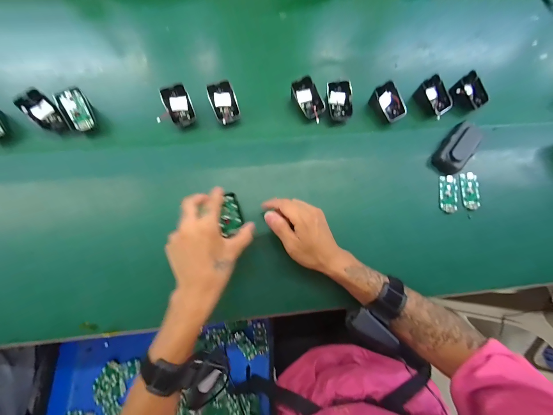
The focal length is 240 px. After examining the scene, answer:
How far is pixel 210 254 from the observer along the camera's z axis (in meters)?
0.279

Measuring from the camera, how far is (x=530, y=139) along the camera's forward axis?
0.511 meters

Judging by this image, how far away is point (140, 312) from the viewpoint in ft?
1.303

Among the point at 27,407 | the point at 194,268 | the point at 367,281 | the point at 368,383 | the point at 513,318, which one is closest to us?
the point at 194,268

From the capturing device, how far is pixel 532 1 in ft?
1.949

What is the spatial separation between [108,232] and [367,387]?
52.2 centimetres

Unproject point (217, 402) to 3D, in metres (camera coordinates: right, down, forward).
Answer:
(-0.131, 0.434, 0.527)

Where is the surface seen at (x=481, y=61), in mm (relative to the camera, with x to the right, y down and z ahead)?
(656, -466, 759)

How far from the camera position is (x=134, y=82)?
0.458 meters

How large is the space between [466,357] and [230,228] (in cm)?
34.9

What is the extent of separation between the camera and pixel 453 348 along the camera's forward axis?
0.304 m

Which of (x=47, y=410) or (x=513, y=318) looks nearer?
(x=47, y=410)

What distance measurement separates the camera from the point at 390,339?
31.4 centimetres

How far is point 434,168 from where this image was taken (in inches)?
17.08

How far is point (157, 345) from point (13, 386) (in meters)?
0.416

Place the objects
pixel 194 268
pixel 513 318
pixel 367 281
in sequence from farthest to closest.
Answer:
pixel 513 318 > pixel 367 281 > pixel 194 268

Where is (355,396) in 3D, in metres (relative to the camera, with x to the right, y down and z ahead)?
(0.135, 0.324, 0.406)

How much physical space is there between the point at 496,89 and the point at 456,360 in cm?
86.6

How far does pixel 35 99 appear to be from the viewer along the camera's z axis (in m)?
0.404

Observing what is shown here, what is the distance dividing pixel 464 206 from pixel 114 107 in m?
0.664

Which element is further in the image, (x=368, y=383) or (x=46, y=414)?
(x=46, y=414)

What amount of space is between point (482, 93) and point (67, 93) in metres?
0.751
